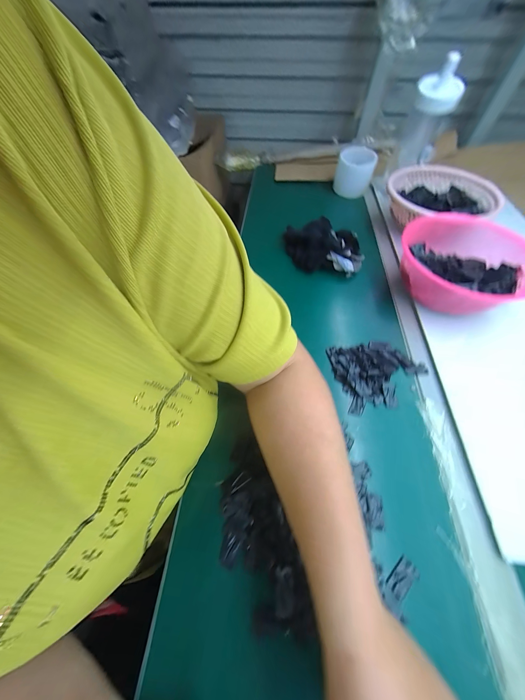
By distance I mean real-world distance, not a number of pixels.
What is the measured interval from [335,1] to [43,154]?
91.4 centimetres

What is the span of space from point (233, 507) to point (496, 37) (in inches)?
47.77

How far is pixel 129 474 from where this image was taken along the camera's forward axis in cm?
17.1

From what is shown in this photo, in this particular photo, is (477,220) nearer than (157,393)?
No

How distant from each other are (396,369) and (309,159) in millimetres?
672

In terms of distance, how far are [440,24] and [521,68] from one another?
0.708 ft

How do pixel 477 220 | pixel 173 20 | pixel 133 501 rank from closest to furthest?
pixel 133 501 → pixel 477 220 → pixel 173 20

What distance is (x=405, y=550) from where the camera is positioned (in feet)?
0.754

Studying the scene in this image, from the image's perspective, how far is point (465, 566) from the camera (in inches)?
8.66

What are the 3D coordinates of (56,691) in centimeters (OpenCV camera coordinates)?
(-16.3, 27.1, 17.9)

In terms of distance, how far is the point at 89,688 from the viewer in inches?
7.19

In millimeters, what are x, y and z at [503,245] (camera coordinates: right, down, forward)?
(396, -172, 370)

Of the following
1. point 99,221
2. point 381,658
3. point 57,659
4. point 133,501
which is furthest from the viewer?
point 57,659

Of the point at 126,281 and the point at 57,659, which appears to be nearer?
the point at 126,281

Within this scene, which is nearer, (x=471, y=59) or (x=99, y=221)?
(x=99, y=221)

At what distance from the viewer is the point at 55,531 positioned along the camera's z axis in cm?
14.9

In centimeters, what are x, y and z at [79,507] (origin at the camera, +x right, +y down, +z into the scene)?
(-12.1, 10.4, 14.9)

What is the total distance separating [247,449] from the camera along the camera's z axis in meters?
0.284

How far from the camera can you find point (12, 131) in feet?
0.282

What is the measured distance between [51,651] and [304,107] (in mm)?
1201

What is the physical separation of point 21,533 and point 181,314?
0.552 feet

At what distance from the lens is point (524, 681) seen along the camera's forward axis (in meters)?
0.187

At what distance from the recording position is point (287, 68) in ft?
2.096
